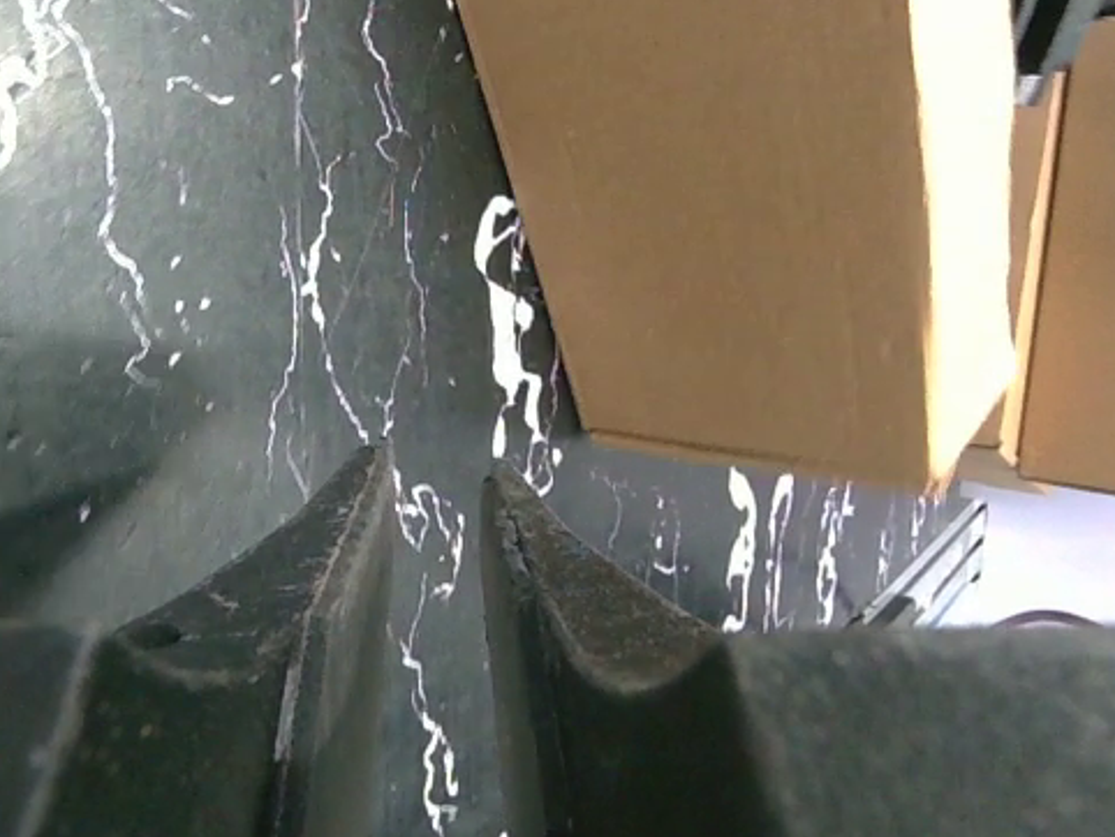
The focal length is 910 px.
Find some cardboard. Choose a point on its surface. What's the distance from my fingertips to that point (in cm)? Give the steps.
Where the fingertips would meet: at (432, 477), depth ≈ 14.9 cm
Cardboard: at (734, 10), depth ≈ 16.2 cm
Forward = object depth - fingertip depth = 16.2 - 14.9 = 1.3 cm
Right of the fingertips ≈ 5.4 cm
Down from the fingertips ≈ -8.2 cm
Total distance = √(forward² + right² + down²) = √(1.3² + 5.4² + (-8.2)²) = 9.9 cm
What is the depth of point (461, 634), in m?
0.226
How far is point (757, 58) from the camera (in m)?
0.164
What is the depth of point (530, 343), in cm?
23.5
